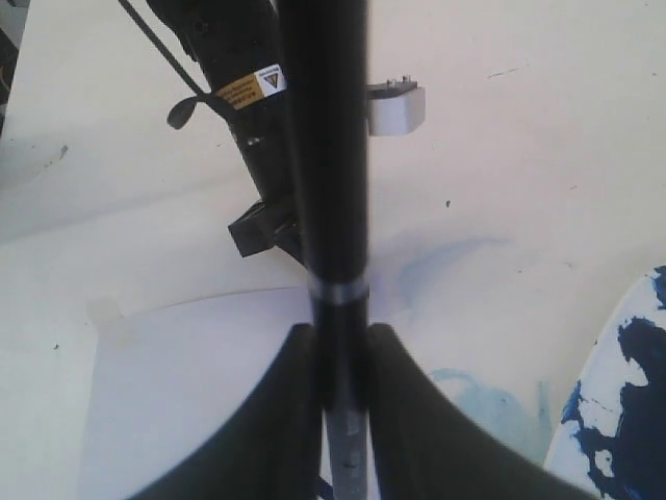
[INFO] the surface at (130, 345) distance to camera (centimetres): 36.5
[INFO] the surface at (47, 356) depth from viewpoint (centimetres): 36.6
[INFO] less depth (the surface at (570, 475) vs the surface at (351, 279)): surface at (351, 279)
[INFO] viewer distance to the surface at (277, 202) (centimetres): 30.0
[INFO] camera-to-surface at (444, 483) distance (centimetres): 6.1
[INFO] the surface at (492, 184) depth value (centimetres): 41.8
[INFO] true distance the surface at (492, 184) to the surface at (570, 475) (centimetres): 21.8
